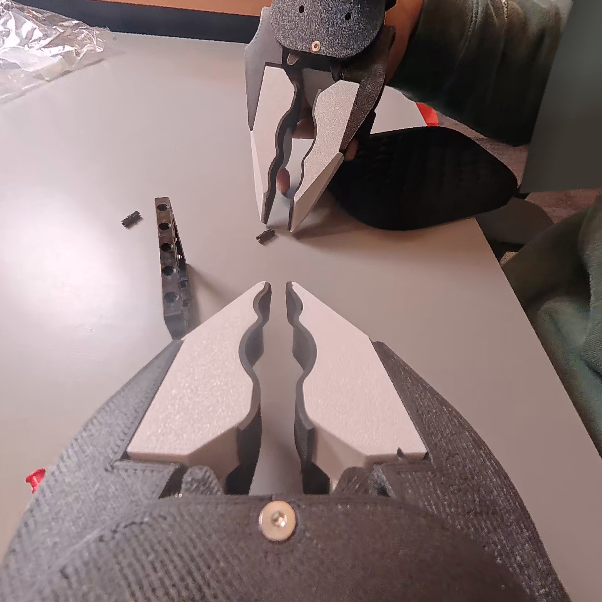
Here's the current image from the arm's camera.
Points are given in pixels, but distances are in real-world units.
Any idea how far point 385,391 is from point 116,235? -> About 232 mm, straight-line.
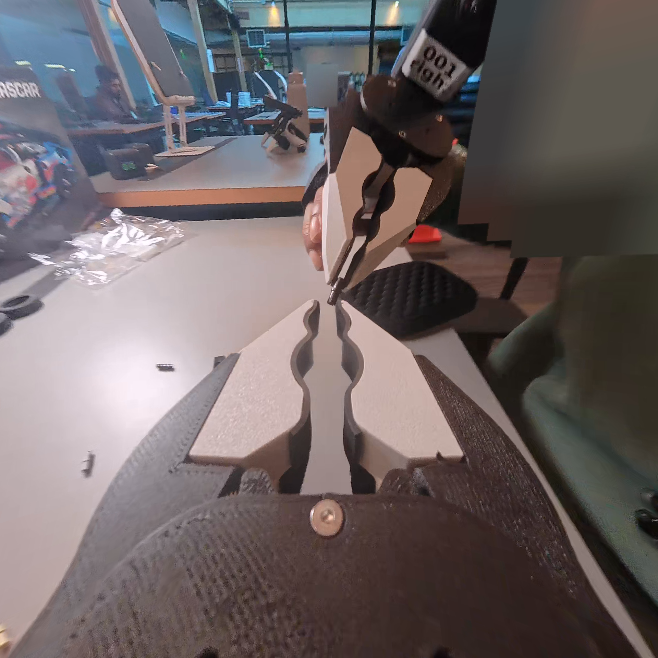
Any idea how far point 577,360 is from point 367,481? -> About 194 mm, straight-line.
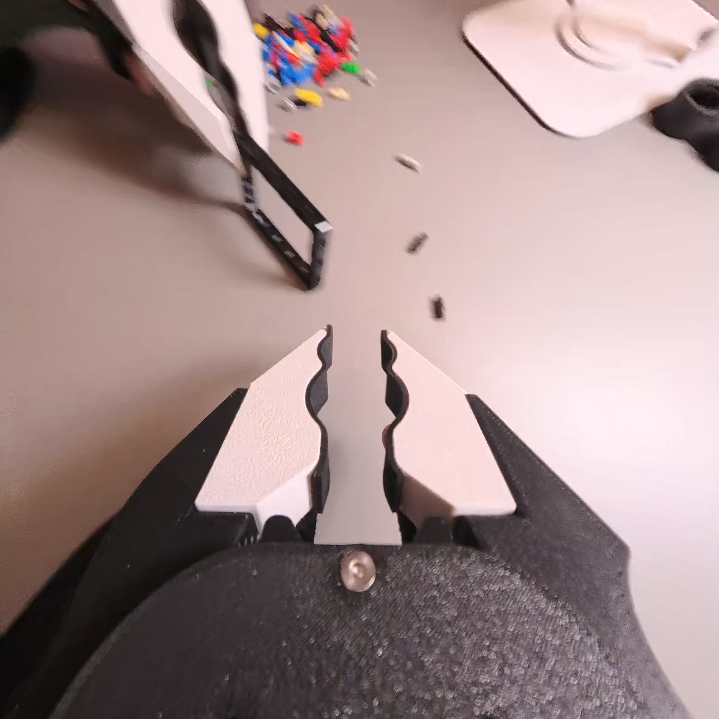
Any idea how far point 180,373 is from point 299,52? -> About 296 mm, straight-line.
